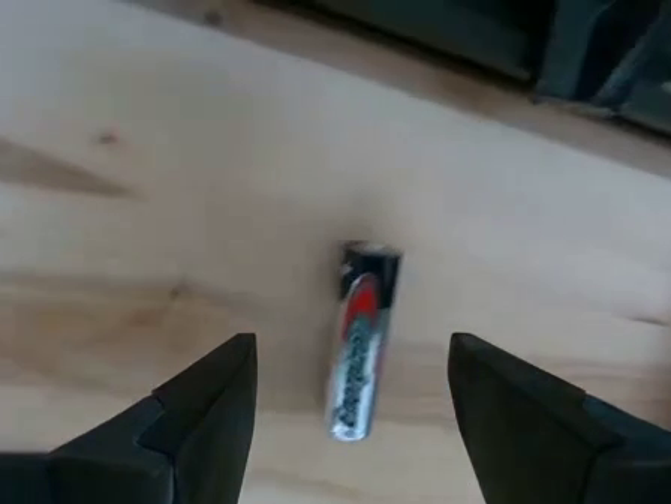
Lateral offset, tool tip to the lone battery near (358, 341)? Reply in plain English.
The lateral shift required before the jaws line up with the lone battery near (358, 341) is 0.2 cm to the right.
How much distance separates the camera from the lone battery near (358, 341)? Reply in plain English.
The lone battery near (358, 341) lies at roughly 12.0 cm from the camera.
